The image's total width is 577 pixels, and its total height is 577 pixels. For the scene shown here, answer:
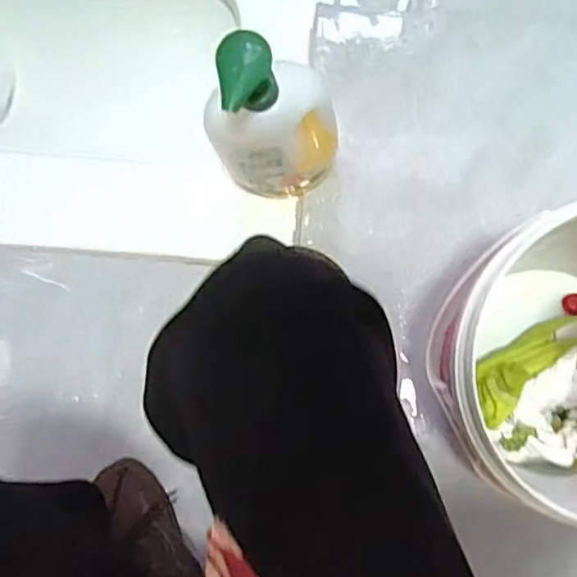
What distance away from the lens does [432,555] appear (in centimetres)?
32.5

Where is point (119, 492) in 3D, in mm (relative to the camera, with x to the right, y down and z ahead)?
(-190, 236, 718)

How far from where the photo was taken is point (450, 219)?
0.78m

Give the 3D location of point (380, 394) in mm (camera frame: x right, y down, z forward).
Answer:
(52, 60, 344)

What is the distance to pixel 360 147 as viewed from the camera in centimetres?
79.5

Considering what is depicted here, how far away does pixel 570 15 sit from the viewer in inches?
31.65

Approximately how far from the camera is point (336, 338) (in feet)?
1.12

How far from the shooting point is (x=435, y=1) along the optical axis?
81.7 centimetres

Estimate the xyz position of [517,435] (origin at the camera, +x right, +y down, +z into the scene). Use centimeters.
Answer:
(24.0, 15.3, 62.5)

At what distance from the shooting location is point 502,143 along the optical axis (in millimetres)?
791

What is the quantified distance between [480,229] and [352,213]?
0.508 feet

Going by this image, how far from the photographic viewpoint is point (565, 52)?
0.80 m

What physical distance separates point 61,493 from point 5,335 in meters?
0.38

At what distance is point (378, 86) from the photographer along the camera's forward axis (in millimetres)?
805
